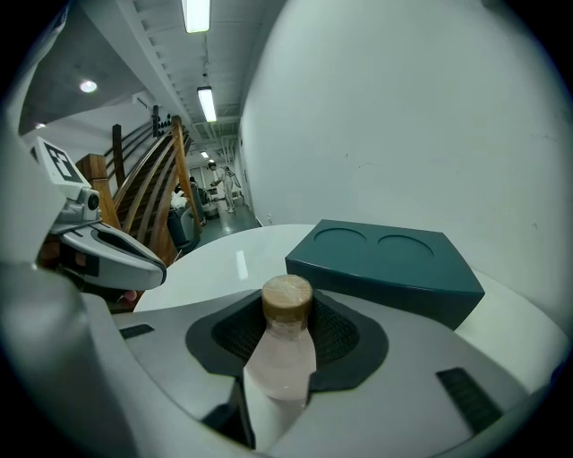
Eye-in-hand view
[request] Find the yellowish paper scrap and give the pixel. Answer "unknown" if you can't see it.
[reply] unknown
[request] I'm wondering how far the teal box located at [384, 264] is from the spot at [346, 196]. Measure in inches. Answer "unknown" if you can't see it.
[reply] ~15in.
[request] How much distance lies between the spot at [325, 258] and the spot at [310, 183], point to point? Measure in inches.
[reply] ~23in.
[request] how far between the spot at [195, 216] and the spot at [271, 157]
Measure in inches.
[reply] ~95in.
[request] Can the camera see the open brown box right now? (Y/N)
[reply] N.
